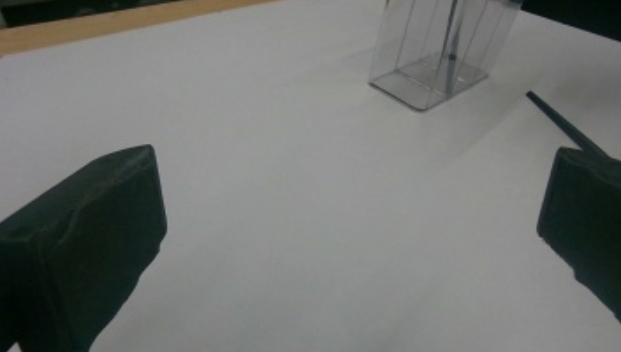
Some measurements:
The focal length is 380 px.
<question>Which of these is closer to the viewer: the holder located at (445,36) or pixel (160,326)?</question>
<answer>pixel (160,326)</answer>
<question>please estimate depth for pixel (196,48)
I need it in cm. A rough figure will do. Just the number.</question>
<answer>35</answer>
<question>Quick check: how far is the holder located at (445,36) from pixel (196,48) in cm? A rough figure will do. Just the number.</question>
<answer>22</answer>
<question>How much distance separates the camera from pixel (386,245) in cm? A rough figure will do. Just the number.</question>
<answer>20</answer>
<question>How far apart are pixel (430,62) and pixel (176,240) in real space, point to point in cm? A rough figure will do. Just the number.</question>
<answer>21</answer>
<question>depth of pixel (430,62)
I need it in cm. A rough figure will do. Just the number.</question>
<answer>28</answer>
